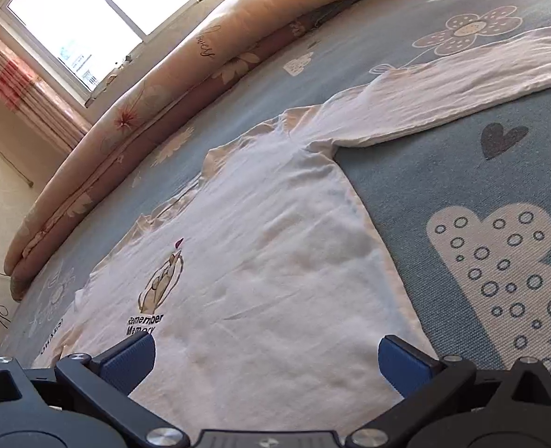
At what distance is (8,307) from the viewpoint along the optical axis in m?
1.622

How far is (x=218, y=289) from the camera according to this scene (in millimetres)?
295

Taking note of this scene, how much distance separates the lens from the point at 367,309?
19.2 centimetres

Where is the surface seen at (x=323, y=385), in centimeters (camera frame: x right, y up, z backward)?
(2.7, -8.7, -17.4)

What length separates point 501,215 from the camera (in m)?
0.173

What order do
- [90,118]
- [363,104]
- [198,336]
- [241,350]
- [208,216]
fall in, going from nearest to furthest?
[241,350], [198,336], [363,104], [208,216], [90,118]

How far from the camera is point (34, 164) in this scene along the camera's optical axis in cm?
236.8

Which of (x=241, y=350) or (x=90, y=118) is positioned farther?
(x=90, y=118)

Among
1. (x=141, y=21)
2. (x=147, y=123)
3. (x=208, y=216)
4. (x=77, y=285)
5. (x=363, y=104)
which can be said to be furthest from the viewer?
(x=141, y=21)

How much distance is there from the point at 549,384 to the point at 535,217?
0.426 ft

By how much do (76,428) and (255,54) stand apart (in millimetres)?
1025

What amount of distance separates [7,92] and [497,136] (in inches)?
122.68

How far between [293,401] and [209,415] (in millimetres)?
68

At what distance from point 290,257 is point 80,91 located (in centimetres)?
288.7

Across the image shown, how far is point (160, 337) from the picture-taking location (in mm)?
306

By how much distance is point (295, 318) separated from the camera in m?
0.221

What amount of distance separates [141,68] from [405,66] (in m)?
2.465

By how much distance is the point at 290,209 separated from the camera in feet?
1.012

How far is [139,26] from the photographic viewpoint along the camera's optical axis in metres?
2.208

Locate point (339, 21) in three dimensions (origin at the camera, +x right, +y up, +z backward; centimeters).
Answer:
(15.9, 50.4, -74.6)

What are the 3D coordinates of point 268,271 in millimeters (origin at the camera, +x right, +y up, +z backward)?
(-6, -37, -271)

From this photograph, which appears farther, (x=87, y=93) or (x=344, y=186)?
(x=87, y=93)

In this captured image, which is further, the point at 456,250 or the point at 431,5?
the point at 431,5
